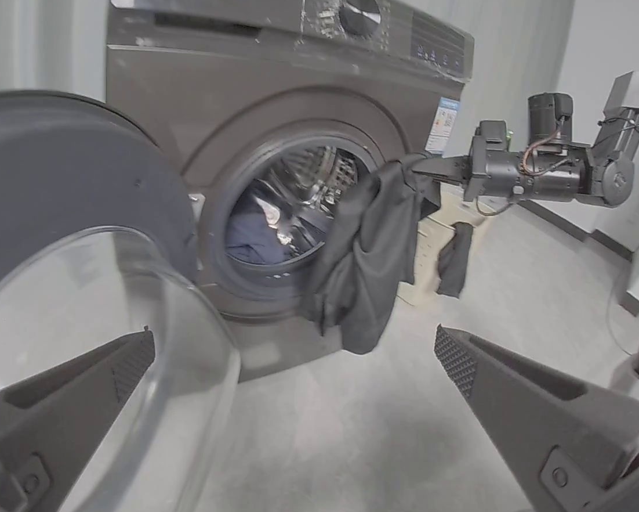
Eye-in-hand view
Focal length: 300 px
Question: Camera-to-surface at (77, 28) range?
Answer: Approx. 17.6 inches

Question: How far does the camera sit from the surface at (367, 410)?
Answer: Approx. 29.8 inches

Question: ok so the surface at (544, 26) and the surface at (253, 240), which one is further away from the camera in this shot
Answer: The surface at (544, 26)

